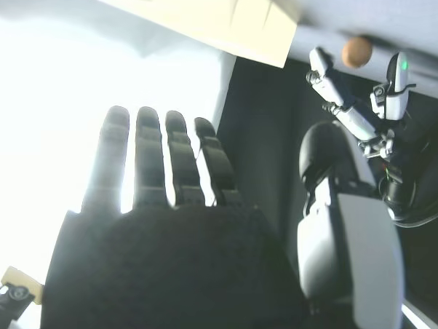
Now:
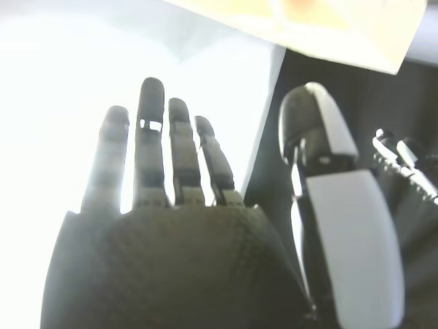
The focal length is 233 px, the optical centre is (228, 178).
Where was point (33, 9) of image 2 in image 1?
[45, 10]
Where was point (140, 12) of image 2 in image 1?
[115, 18]
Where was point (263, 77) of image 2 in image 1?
[215, 78]
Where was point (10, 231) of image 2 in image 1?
[7, 162]
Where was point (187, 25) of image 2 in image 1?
[150, 31]
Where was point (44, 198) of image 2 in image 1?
[34, 140]
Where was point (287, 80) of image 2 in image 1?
[238, 83]
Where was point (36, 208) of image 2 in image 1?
[28, 147]
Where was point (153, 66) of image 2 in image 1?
[123, 57]
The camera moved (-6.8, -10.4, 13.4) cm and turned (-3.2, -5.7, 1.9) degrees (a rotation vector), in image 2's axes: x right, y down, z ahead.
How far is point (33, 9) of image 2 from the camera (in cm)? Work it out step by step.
Same point in image 1: (45, 10)
Lens distortion: too large to triangulate
Depth ≈ 19.8 cm
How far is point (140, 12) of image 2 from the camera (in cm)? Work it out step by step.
Same point in image 1: (115, 18)
Lens distortion: too large to triangulate
Depth ≈ 27.8 cm
